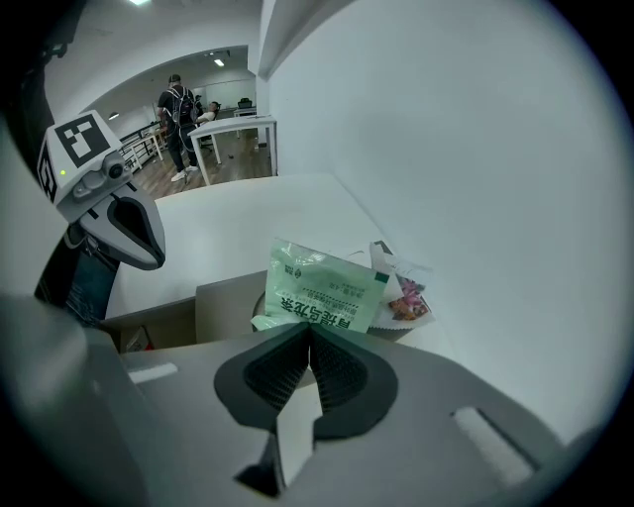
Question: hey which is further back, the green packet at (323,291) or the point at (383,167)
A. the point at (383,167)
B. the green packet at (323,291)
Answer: A

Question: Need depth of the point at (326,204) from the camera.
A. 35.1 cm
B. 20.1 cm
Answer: A

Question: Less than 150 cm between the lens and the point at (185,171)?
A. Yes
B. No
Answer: B

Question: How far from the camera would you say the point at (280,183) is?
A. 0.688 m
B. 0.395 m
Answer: B

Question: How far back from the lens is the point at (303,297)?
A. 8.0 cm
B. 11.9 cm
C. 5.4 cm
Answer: B

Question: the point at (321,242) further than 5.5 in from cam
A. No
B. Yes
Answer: B

